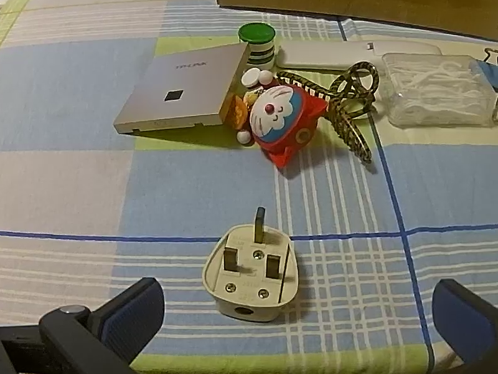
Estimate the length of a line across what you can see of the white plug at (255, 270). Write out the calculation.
Physical size ≈ 5.3 cm
Edges: (218, 306), (289, 238)
Size in pixels = √((289 − 218)² + (306 − 238)²) = 98 px
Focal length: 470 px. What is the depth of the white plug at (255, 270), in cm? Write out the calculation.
Distance from the camera = focal length × physical size / size in pixels = 470 × 5.3 / 98 = 25.4 cm
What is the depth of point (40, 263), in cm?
24.4
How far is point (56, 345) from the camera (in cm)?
7.7
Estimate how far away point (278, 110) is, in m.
0.286
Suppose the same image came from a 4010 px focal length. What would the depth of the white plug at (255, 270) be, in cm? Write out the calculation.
Distance from the camera = focal length × physical size / size in pixels = 4010 × 5.3 / 98 = 216.9 cm
